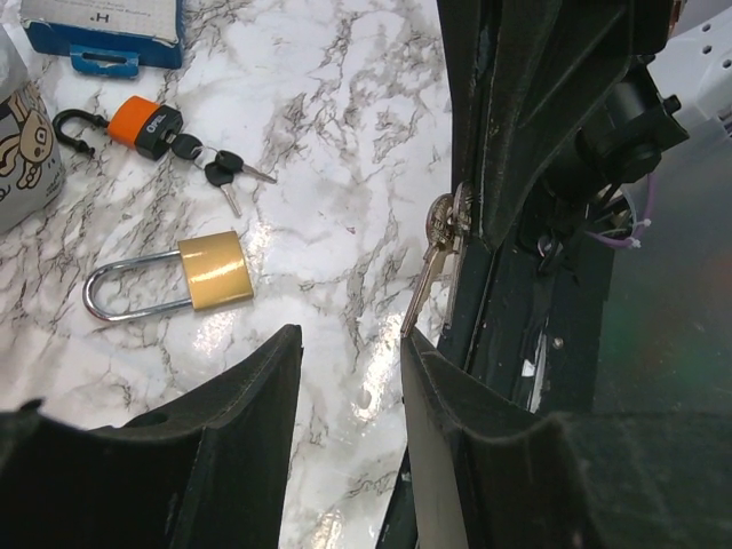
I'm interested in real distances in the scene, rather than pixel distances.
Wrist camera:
Please determine how far apart point (x=589, y=24) and point (x=627, y=336) are. Roughly is fine. Reply in plain English. Answer: I'd say 40 cm.
Is it point (x=589, y=24) or point (x=129, y=292) that's closer to the camera? Reply in plain English. Answer: Point (x=589, y=24), I think.
Please tell me the depth of point (x=225, y=39) as seen from the camera. Roughly is fine. Reply in plain English. Answer: 44 cm, roughly.
What depth would a depth sensor at the camera report for point (x=627, y=336)? Roughly is fine. Reply in plain English. Answer: That's 45 cm.
Work out how far point (x=397, y=144) is from the camera's viewpoint. Roughly is fine. Reply in plain English. Answer: Roughly 45 cm.
